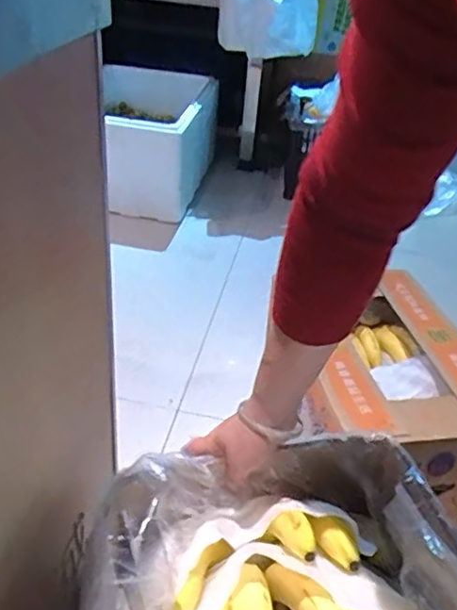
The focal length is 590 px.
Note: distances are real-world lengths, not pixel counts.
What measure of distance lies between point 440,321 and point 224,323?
55.9cm

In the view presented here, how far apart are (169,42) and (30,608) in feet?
5.59

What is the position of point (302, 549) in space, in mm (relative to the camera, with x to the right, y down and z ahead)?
(66, 217, 530)

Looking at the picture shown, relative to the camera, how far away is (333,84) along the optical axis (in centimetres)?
197.6

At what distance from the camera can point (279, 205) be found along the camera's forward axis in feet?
6.89

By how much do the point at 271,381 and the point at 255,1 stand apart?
1462 mm

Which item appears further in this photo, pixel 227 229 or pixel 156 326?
pixel 227 229

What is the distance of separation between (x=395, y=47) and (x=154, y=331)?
1.19 m

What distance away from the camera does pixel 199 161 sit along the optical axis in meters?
2.17

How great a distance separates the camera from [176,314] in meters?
1.53

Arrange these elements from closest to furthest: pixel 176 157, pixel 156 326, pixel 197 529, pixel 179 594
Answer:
pixel 179 594 < pixel 197 529 < pixel 156 326 < pixel 176 157

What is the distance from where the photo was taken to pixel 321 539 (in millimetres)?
557

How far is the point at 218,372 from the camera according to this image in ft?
4.54

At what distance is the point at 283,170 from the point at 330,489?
1785 mm

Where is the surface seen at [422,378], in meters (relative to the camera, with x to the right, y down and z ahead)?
(0.353, 0.133, 1.073)

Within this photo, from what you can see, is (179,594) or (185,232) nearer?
(179,594)

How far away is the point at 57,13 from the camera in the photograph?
37.7 centimetres

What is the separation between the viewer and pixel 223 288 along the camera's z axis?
1652mm

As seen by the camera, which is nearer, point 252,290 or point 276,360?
point 276,360

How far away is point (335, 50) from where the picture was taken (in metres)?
2.17

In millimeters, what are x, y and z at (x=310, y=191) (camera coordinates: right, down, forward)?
(59, -81, 418)

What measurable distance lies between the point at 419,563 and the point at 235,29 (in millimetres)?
1748

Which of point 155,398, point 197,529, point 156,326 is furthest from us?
point 156,326
